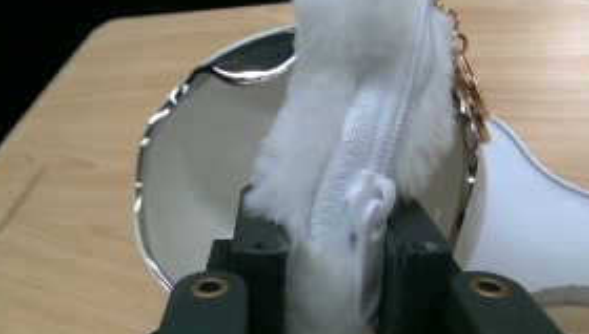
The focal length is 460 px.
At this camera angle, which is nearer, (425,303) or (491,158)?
(425,303)

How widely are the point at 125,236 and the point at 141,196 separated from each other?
12.9 cm

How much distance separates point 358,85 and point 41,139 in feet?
1.267

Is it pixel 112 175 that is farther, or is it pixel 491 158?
pixel 112 175

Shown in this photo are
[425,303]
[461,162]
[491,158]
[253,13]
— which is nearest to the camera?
[425,303]

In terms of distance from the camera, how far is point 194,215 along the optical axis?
0.719 feet

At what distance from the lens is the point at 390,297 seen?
0.083m

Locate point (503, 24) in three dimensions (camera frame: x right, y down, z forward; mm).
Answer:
(142, -97, 319)

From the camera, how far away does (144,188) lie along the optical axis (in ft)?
0.602

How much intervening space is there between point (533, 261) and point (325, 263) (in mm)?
149

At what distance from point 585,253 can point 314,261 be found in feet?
0.531

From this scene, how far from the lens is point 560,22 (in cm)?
30.5

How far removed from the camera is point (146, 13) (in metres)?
1.388

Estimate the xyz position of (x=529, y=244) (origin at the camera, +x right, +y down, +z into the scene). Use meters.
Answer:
(0.104, 0.035, 0.203)

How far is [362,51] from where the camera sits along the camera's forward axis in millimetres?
91

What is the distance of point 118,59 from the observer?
444 millimetres

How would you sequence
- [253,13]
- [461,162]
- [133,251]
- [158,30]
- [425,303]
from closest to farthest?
1. [425,303]
2. [461,162]
3. [133,251]
4. [253,13]
5. [158,30]

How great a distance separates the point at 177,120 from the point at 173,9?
1340 mm

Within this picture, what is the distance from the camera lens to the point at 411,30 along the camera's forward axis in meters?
0.093

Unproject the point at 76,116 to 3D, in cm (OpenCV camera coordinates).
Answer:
(-19.4, -4.5, 40.3)

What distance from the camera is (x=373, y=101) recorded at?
0.092 m

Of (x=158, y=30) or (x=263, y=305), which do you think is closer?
(x=263, y=305)
